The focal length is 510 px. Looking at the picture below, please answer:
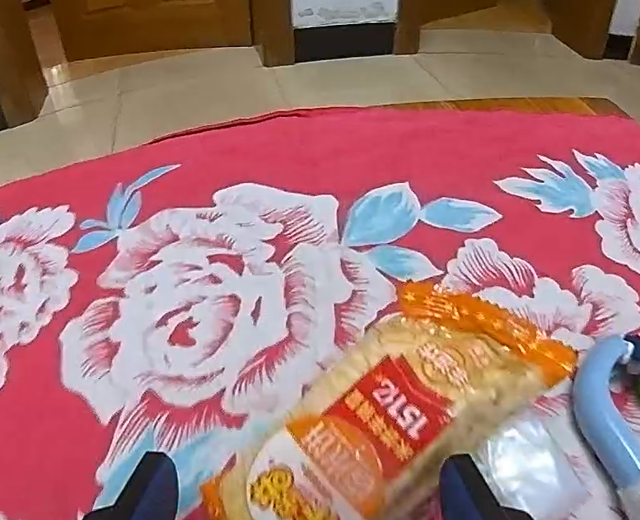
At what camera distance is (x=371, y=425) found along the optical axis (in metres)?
0.118

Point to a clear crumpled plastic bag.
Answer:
(527,478)

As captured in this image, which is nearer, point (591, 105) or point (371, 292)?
point (371, 292)

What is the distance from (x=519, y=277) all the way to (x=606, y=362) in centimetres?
6.0

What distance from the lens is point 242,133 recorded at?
281 mm

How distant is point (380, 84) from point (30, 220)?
141.5 cm

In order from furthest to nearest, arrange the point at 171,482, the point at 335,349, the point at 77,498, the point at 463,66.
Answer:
the point at 463,66 → the point at 335,349 → the point at 77,498 → the point at 171,482

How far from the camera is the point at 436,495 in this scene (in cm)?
13.8

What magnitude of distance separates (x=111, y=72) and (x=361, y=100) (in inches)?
36.94

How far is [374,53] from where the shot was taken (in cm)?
165.5

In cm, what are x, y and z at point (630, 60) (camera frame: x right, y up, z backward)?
(139.8, 96.2, -187.3)

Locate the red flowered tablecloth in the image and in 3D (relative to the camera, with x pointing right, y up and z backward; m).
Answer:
[196,214], at (-0.058, 0.022, -0.232)

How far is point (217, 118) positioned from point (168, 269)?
1257 mm

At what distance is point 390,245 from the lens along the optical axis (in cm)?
21.5

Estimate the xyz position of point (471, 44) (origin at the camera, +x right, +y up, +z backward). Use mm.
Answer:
(584, 859, -1797)

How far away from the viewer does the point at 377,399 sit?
12.1 cm

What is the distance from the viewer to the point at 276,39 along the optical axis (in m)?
1.556

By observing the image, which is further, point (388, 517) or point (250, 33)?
point (250, 33)

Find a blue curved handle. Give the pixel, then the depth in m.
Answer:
[609,437], 0.135 m

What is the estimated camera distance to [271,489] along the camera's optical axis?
0.118 m

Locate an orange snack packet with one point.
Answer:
[377,446]
